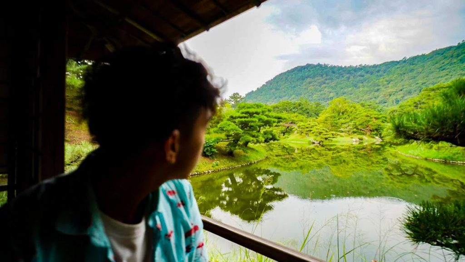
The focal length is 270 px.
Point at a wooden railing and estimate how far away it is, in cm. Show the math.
Location: (255, 243)
Edges: (201, 219), (322, 261)
Size in the image = √((322 − 201)² + (261 − 219)²) = 128 px
True size ≈ 60.0 cm
Depth = focal length × true size ÷ size in the image = 270 × 60.0 ÷ 128 = 126.6 cm
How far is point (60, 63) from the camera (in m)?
1.308
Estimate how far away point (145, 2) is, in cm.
137.2
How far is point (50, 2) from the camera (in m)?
1.313
